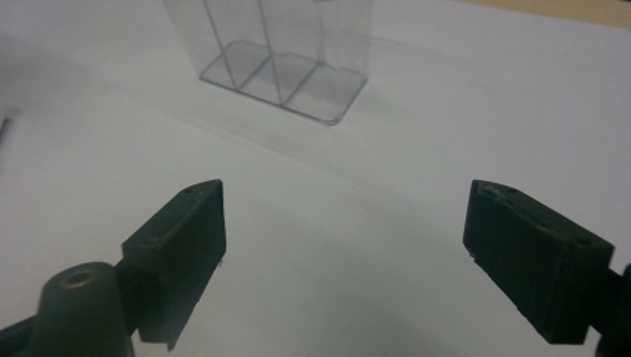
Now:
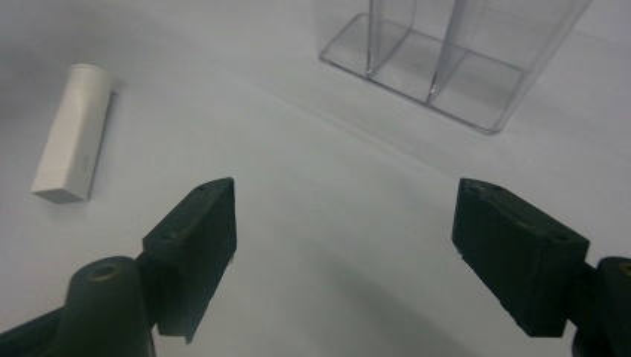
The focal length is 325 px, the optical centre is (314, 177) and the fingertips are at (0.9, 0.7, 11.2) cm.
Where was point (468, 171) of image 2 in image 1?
[316, 158]
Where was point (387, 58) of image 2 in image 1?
[254, 74]
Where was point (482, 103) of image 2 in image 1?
[325, 101]
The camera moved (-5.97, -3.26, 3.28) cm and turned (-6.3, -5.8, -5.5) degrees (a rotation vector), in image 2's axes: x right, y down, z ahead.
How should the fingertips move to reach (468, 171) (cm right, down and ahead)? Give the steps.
In image 1: (316, 158)
Lens distortion: small
With the camera's turn undone = (316, 158) rotated by (6.3, 5.8, 5.5) degrees = (353, 123)
Disparity in x = 353 - 468 = -115 px
Pixels from centre = 353 - 314 = 39 px
Depth = (focal length * move right - pixels from centre * move ahead) / disparity = (325 * (-5.97) - 39 * 3.28) / (-115) = (-1940.25 - 127.92) / (-115) = -2068.17 / (-115) = 18.0 cm
Right of the camera = (x - centre x) * depth / focal length = (468 - 314) * 18.0 / 325 = 8.5 cm
Down from the camera = (y - centre y) * depth / focal length = (171 - 177) * 18.0 / 325 = -0.3 cm
From the fingertips = (right, down, depth) - fingertips = (8.5, -0.3, 18.0) - (0.9, 0.7, 11.2) = (7.6, -1.0, 6.8) cm
Is that point where the fingertips would close? no
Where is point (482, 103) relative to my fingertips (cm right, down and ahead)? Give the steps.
In image 1: (325, 101)
Lens distortion: small
With the camera's turn undone = (325, 101) rotated by (6.3, 5.8, 5.5) degrees = (368, 64)
Disparity in x = 368 - 482 = -114 px
Pixels from centre = 368 - 314 = 54 px
Depth = (focal length * move right - pixels from centre * move ahead) / disparity = (325 * (-5.97) - 54 * 3.28) / (-114) = (-1940.25 - 177.12) / (-114) = -2117.37 / (-114) = 18.6 cm
Right of the camera = (x - centre x) * depth / focal length = (482 - 314) * 18.6 / 325 = 9.6 cm
Down from the camera = (y - centre y) * depth / focal length = (103 - 177) * 18.6 / 325 = -4.2 cm
From the fingertips = (right, down, depth) - fingertips = (9.6, -4.2, 18.6) - (0.9, 0.7, 11.2) = (8.7, -4.9, 7.4) cm
Is that point where the fingertips would close? no
